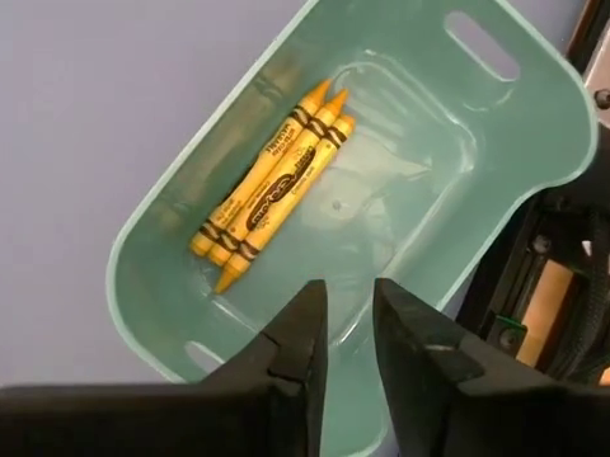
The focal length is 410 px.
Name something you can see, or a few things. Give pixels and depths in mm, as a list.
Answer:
- teal tray (343,203): 184 mm

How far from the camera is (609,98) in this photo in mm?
173

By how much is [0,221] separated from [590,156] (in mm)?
224

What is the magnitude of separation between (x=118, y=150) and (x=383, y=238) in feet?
0.39

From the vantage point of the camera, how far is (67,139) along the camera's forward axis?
0.562 ft

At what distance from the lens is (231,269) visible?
0.578 ft

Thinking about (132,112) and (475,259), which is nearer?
(475,259)

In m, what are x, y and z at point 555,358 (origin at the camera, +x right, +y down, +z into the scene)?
(0.121, 0.063, 0.195)

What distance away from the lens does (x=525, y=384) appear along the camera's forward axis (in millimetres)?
54

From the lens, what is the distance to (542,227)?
179 mm

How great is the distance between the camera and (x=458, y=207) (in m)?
0.18

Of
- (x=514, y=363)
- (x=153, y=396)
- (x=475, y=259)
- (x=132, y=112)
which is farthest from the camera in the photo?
(x=132, y=112)

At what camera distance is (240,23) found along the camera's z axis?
0.17 metres

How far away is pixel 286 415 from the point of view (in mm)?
49

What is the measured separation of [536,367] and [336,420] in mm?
119

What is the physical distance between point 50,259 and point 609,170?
22.3 centimetres

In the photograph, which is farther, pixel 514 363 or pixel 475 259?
pixel 475 259

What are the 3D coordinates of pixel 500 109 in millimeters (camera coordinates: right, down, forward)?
(79, -48, 163)
